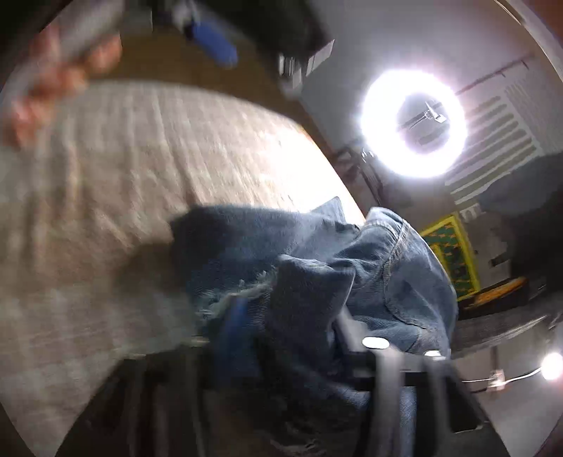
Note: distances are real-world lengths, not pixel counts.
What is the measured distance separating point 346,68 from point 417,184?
1157 millimetres

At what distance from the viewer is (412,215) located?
880 millimetres

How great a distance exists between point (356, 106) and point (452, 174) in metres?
0.91

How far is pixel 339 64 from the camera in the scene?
4.070 feet

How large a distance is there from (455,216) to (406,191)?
10.66 inches

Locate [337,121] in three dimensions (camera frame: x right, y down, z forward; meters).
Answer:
(0.391, -0.907, 1.394)

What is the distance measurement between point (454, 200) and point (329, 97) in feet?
4.00

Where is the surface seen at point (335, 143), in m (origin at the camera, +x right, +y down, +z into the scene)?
(0.374, -0.737, 1.455)

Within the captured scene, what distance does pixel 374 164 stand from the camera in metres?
0.93

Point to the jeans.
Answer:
(352,267)

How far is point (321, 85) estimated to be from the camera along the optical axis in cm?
139.4

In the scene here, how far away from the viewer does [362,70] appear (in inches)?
44.70

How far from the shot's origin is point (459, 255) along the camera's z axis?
663 mm

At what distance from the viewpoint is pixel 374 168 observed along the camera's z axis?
938mm

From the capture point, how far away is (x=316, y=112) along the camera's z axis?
1.48 meters
